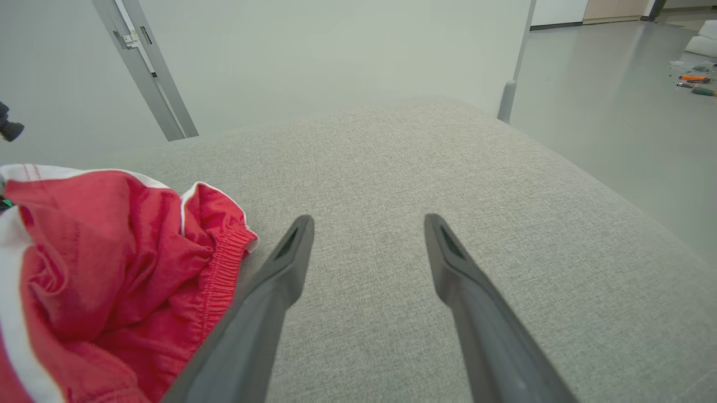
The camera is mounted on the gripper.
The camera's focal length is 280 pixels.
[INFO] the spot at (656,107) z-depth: 1394 millimeters
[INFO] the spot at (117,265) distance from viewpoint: 137 millimeters
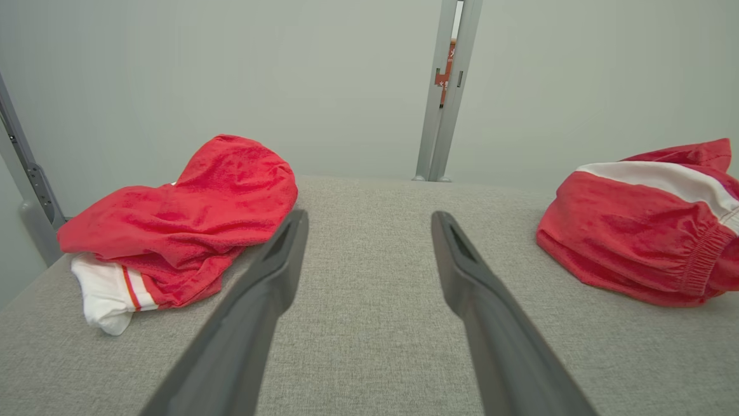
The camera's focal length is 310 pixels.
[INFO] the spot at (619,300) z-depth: 279 millimeters
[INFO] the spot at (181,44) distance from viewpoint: 625 millimeters
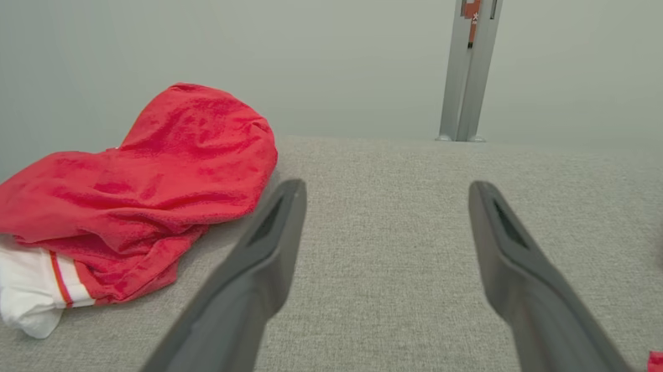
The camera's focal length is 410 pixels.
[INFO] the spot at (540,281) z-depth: 73 millimeters
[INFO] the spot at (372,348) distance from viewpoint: 233 millimeters
